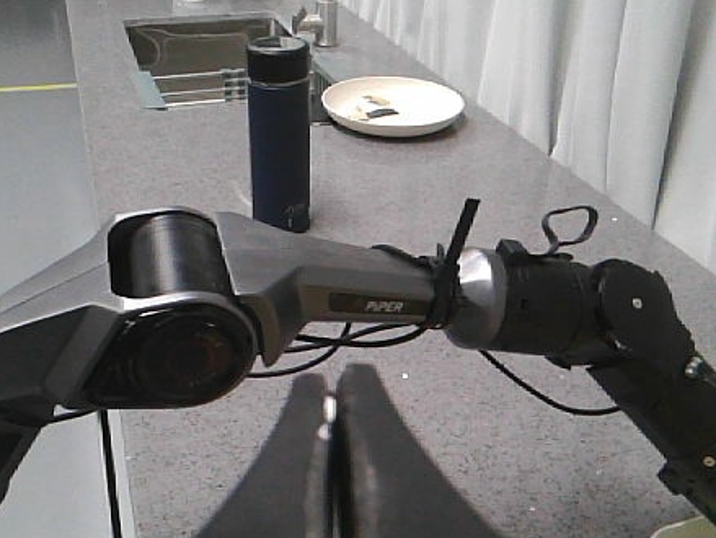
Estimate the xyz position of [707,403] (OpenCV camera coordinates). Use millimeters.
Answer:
(192, 73, 461)

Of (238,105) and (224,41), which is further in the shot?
(224,41)

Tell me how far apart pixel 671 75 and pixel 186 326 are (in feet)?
2.486

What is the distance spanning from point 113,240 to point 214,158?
75.9 cm

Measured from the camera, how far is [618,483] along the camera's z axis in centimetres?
62.2

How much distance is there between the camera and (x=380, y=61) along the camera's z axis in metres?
1.520

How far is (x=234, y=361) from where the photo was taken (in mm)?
332

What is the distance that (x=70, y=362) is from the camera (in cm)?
32.8

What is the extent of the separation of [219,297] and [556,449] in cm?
40.9

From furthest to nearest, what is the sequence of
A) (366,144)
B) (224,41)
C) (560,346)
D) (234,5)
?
1. (234,5)
2. (224,41)
3. (366,144)
4. (560,346)

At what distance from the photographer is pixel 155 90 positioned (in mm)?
1327

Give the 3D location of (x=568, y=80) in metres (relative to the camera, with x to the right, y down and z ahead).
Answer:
(0.286, -0.256, 1.091)

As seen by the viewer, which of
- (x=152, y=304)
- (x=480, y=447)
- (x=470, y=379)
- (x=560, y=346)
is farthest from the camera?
(x=470, y=379)

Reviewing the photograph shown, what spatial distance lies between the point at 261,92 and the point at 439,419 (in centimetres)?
38.3

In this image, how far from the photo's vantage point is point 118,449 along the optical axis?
2.076 feet

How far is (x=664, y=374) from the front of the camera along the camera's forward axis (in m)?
0.454

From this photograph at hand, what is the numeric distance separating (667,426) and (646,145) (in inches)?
22.10

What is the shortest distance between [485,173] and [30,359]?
0.836 meters

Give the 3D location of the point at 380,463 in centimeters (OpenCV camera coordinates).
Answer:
(0.2, 2.0, 8.6)

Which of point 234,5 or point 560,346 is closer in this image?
point 560,346

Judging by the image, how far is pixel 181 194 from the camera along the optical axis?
997 mm

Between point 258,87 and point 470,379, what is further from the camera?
point 258,87

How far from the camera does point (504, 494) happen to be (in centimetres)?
60.7
